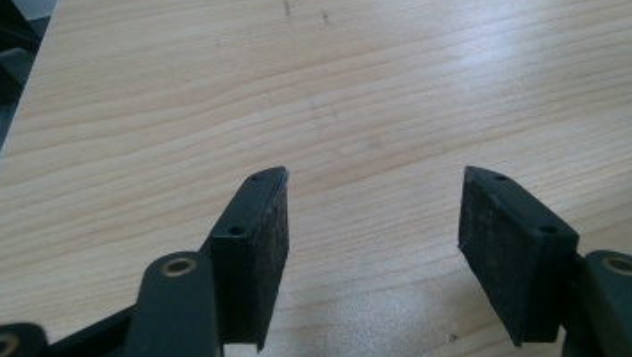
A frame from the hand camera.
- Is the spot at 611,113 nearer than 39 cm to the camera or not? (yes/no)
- yes
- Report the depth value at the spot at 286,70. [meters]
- Approximately 0.201 m.
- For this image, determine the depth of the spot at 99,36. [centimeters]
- The depth is 24.1 cm.
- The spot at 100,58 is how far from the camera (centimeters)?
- 22.8 cm.
